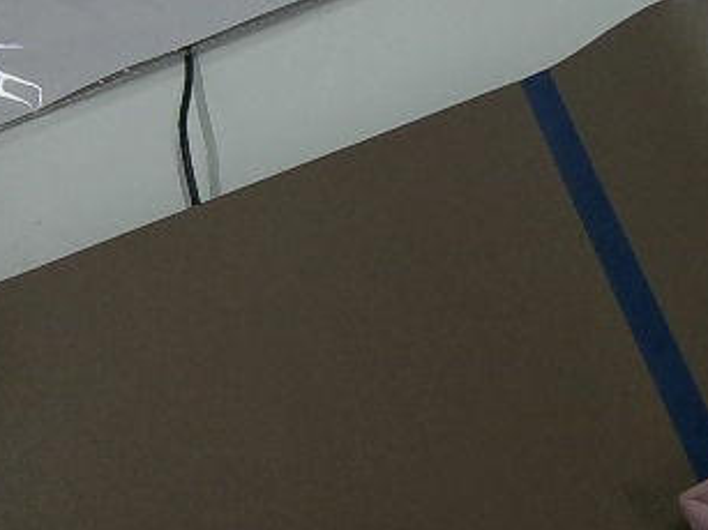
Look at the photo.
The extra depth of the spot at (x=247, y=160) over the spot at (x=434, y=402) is 188 millimeters.
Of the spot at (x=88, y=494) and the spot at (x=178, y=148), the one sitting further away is the spot at (x=178, y=148).
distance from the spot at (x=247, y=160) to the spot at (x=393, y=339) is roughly 198 millimeters
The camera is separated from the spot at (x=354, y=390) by 315 millimeters.
